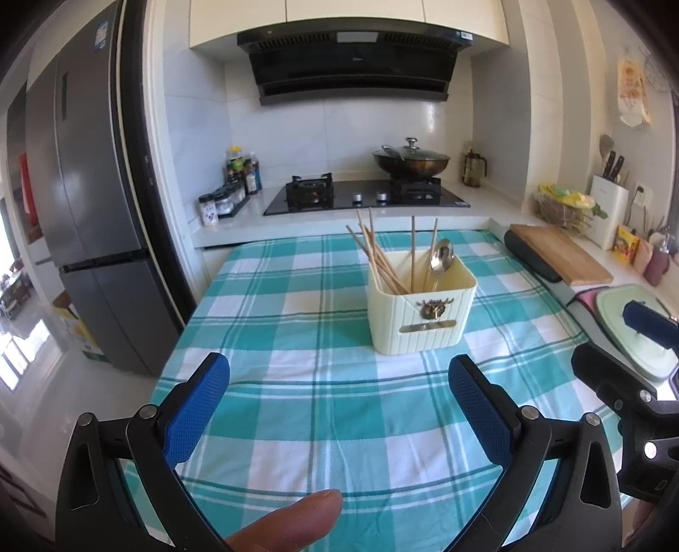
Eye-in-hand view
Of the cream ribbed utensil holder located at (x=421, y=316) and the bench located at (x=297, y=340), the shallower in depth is the cream ribbed utensil holder.
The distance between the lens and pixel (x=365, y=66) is 822 millimeters.
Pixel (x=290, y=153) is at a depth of 1170 millimeters.
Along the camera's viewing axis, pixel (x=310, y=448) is 289 millimeters out.
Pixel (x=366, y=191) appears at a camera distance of 1027 millimeters.
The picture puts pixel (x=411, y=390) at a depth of 354 millimeters.
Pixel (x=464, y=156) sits 1170 millimeters from the camera.
